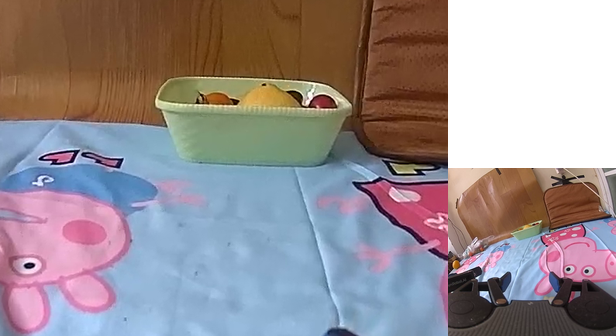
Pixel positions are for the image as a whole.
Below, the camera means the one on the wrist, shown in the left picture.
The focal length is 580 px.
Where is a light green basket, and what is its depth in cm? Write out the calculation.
Location: (253, 137)
Edges: (164, 118), (342, 124)
Span in pixels = sqrt((342 - 164)^2 + (124 - 118)^2) = 178 px
True span: about 15.3 cm
Distance = focal length * true span / span in pixels = 580 * 15.3 / 178 = 49.9 cm
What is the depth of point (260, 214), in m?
0.40
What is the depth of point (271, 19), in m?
0.61
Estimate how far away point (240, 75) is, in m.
0.65
